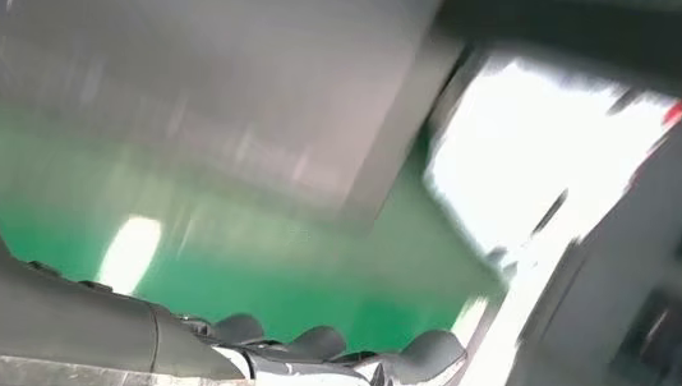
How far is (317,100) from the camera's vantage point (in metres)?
0.380

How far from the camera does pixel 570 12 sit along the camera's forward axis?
34.4cm

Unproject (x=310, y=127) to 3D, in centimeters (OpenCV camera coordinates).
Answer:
(-2.1, -4.6, 38.7)

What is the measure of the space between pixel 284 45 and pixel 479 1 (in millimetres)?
143

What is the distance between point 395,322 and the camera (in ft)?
2.001

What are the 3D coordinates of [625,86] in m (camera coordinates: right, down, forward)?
(0.158, -0.059, 0.313)

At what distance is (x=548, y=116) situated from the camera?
1.624 ft

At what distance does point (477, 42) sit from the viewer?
0.381 meters

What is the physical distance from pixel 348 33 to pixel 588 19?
14.8 centimetres

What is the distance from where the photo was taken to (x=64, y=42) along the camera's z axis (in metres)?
0.270

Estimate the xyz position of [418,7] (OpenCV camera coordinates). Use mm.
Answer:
(55, -134, 403)

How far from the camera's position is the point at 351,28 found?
0.373 metres

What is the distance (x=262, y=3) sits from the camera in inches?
12.74

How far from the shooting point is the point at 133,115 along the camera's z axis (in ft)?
1.007
